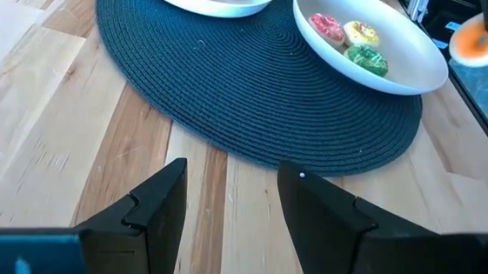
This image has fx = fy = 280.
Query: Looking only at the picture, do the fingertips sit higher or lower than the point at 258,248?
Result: higher
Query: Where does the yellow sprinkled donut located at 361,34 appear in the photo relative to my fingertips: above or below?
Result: above
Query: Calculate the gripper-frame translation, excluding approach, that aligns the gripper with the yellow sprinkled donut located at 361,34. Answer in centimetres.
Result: right 17 centimetres / up 4 centimetres
